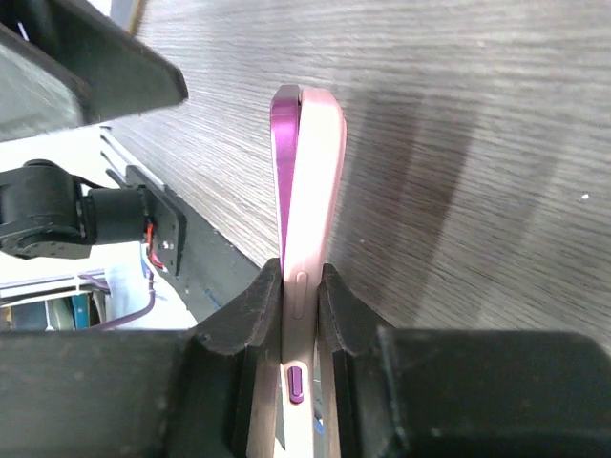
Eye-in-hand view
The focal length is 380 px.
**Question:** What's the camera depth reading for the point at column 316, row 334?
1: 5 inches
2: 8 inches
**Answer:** 1: 5 inches

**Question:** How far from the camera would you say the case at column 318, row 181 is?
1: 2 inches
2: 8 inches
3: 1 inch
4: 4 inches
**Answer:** 4: 4 inches

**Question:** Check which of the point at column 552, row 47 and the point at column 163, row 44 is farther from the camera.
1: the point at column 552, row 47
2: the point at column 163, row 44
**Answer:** 2: the point at column 163, row 44

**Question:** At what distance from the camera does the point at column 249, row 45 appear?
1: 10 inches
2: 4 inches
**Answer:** 1: 10 inches

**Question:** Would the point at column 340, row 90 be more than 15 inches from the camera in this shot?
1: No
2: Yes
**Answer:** 1: No

